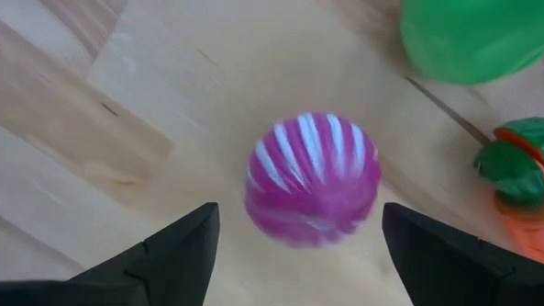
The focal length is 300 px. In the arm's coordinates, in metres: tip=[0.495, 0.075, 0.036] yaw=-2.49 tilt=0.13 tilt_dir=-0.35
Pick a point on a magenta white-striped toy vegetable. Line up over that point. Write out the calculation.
Magenta white-striped toy vegetable: at (314, 169)
Spot straight below the gripper: (310, 208)
Offset right in the image ≈ 0.001 m
Offset up in the image ≈ 0.016 m
Image right, in the arm's axes = (cos(yaw), sin(yaw)) = (cos(-2.49), sin(-2.49)) = (-0.795, -0.606)
Image up, in the arm's axes = (-sin(yaw), cos(yaw)) = (0.606, -0.795)
Move = offset right × image right + offset up × image up = 0.001 × (-0.795, -0.606) + 0.016 × (0.606, -0.795) = (0.009, -0.013) m
Target = tip + move = (0.495, 0.075) + (0.009, -0.013) = (0.504, 0.062) m
Length of the move = √(0.009² + (-0.013)²) = 0.016 m
Lined up already (within 0.02 m)? 0.016 < 0.02, so yes
